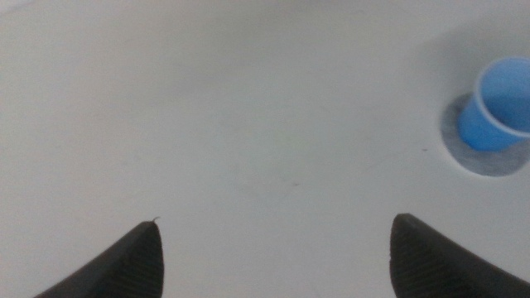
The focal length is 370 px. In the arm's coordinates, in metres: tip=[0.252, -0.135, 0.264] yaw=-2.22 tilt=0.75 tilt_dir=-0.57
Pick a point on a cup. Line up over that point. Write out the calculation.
Cup: at (499, 109)
Spot straight below the gripper: (297, 274)
Gap right in the picture ≈ 0.207 m
Gap up in the picture ≈ 0.144 m
Picture right, in the arm's axes = (cos(yaw), sin(yaw)) = (cos(-2.22), sin(-2.22)) = (-0.605, -0.797)
Picture up, in the arm's axes = (-sin(yaw), cos(yaw)) = (0.797, -0.605)
Move = gap right × picture right + gap up × picture up = 0.207 × (-0.605, -0.797) + 0.144 × (0.797, -0.605) = (-0.010, -0.252) m
Target = tip + move = (0.252, -0.135) + (-0.010, -0.252) = (0.242, -0.387) m
Length of the move = √((-0.010)² + (-0.252)²) = 0.252 m
Lined up already (within 0.02 m)? 0.252 ≥ 0.02, so no
